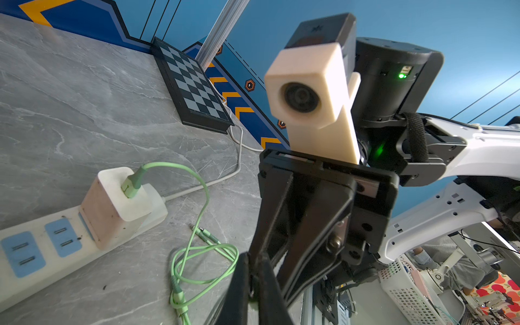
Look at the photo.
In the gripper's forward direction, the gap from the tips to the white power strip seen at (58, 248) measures 5 cm.
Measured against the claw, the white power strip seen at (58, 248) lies left.
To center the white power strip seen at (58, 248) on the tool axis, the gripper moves 17 cm to the left and 5 cm down.
